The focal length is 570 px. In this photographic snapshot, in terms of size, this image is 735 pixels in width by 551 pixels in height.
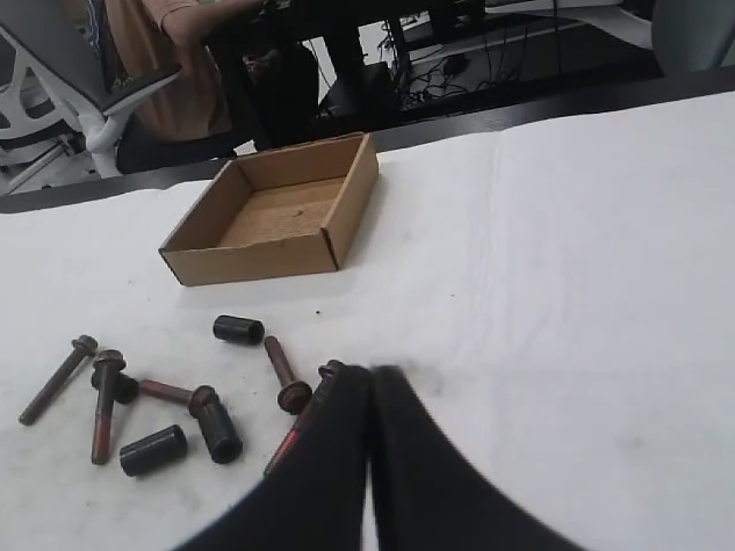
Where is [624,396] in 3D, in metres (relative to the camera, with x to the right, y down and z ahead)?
(0.130, 0.061, 0.293)

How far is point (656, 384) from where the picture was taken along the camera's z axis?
0.29 metres

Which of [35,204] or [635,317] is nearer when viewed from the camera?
[635,317]

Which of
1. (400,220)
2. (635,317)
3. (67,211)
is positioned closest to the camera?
(635,317)

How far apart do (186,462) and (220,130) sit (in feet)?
4.91

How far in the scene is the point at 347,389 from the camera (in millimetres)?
104

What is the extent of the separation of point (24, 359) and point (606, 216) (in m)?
0.46

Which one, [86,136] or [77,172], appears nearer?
[86,136]

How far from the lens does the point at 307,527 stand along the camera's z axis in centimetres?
6.6

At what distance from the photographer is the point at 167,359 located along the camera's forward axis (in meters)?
0.42

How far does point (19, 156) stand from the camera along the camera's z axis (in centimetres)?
319.4

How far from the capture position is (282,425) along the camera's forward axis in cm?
34.0

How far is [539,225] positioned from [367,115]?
155.2 cm

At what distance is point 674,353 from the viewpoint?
30.5 cm

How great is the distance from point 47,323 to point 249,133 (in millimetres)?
1165

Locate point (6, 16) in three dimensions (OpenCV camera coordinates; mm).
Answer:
(-928, -666, 1451)

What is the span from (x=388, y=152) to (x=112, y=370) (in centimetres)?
33.1

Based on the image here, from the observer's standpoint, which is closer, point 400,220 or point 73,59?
point 400,220

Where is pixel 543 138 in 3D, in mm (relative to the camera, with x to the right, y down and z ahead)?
(161, -125, 517)

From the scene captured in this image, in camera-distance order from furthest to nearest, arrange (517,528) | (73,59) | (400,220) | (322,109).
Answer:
1. (322,109)
2. (73,59)
3. (400,220)
4. (517,528)

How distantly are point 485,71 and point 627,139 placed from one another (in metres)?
2.21

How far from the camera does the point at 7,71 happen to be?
2388 millimetres

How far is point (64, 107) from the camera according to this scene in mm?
1624
